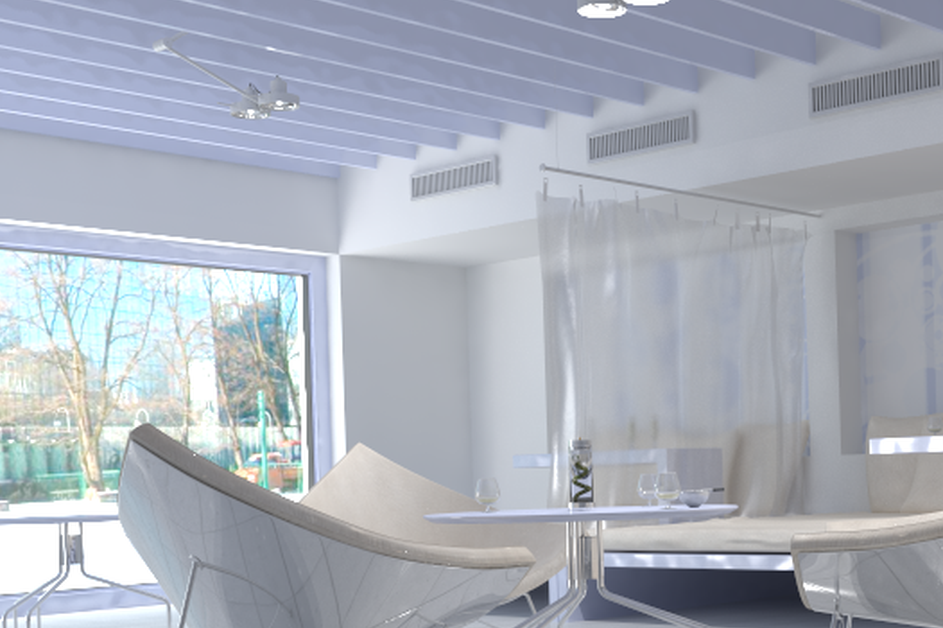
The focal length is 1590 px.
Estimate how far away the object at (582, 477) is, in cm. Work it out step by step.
Endpoints: (580, 438), (582, 507)
Actual size: about 18.4 cm
Size in the image = sqrt((582 - 580)^2 + (507 - 438)^2) = 69 px
Distance from the camera = focal length * actual size / size in the image = 1590 * 18.4 / 69 = 424.0 cm
